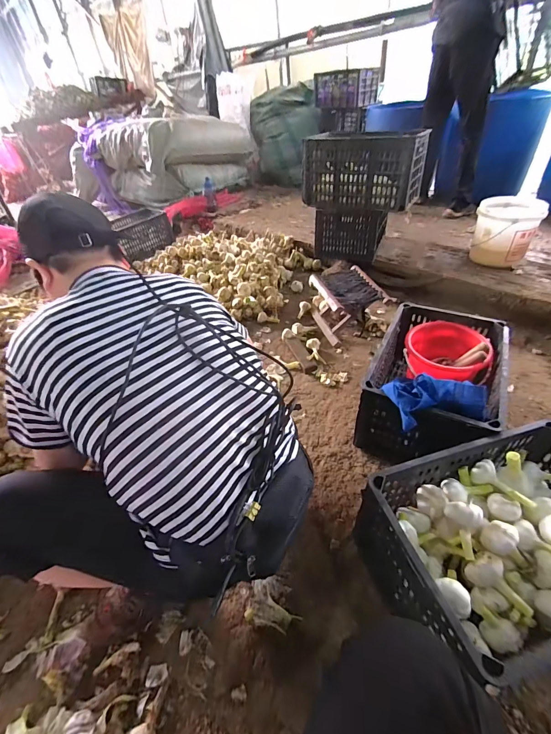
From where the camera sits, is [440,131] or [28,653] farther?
[440,131]

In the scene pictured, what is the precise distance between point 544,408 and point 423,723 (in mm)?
1028

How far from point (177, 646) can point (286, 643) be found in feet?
0.69

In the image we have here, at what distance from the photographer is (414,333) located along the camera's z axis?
1054mm

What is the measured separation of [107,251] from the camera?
0.62 m

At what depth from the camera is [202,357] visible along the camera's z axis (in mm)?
547

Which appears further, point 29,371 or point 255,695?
point 255,695

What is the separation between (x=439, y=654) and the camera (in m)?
0.32

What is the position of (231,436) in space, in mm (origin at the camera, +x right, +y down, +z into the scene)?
(-71, 111, 533)

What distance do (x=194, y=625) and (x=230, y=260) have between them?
1.49 m

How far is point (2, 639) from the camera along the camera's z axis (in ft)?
2.20

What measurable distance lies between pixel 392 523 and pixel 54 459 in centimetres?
62.5

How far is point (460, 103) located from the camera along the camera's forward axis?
189.2 centimetres

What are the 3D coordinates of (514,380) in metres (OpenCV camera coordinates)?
(0.784, 0.046, 1.086)

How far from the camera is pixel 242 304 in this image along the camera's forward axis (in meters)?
1.46

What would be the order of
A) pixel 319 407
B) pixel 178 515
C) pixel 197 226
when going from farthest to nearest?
1. pixel 197 226
2. pixel 319 407
3. pixel 178 515

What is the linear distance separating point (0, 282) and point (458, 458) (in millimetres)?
2371

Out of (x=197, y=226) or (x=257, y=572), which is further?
(x=197, y=226)

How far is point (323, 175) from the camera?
57.01 inches

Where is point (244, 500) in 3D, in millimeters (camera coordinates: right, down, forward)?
(-49, 211, 524)

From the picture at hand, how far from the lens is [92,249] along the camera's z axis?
0.60m

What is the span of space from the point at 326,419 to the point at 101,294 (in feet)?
2.28

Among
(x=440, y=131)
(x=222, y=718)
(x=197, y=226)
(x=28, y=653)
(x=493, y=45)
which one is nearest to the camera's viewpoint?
(x=222, y=718)
